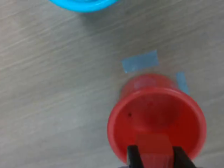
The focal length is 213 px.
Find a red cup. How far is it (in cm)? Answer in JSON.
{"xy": [146, 111], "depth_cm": 27.8}
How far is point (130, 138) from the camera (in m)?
0.259
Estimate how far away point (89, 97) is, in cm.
28.4
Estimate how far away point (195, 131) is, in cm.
21.6
